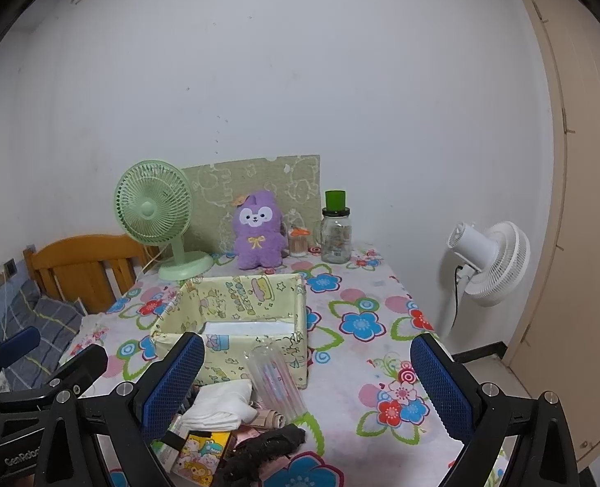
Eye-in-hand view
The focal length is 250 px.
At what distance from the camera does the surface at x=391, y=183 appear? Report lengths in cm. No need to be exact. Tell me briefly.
It's roughly 74 centimetres from the lens.
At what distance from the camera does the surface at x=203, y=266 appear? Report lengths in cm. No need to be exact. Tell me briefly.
It's roughly 67 centimetres from the lens.
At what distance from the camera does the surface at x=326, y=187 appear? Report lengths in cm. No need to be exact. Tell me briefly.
It's roughly 74 centimetres from the lens.
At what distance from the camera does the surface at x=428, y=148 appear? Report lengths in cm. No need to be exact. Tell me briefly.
It's roughly 70 centimetres from the lens.
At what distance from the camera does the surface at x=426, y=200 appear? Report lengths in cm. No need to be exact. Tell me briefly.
It's roughly 75 centimetres from the lens.
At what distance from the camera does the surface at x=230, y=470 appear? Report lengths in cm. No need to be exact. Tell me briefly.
It's roughly 15 centimetres from the lens.
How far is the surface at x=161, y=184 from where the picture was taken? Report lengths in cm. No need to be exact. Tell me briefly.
Somewhere near 51 centimetres.
